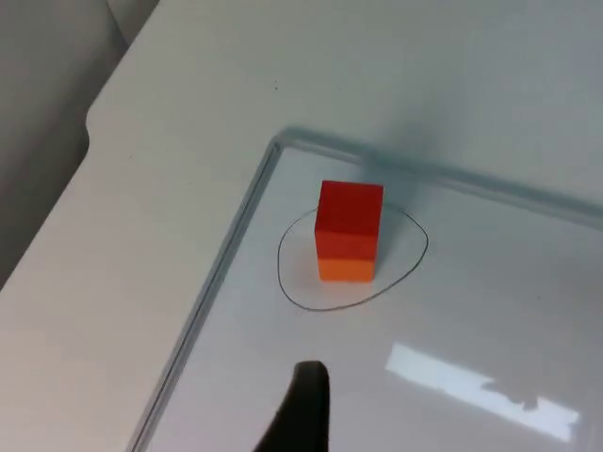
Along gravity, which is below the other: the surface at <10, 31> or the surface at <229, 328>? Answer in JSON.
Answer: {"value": "surface at <229, 328>"}
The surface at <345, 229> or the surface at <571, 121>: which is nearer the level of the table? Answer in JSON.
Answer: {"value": "surface at <571, 121>"}
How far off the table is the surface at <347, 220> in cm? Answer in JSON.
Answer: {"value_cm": 10.7}
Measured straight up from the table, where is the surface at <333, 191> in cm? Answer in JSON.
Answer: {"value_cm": 10.7}
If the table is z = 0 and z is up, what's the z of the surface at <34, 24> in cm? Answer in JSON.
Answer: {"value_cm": 10.3}
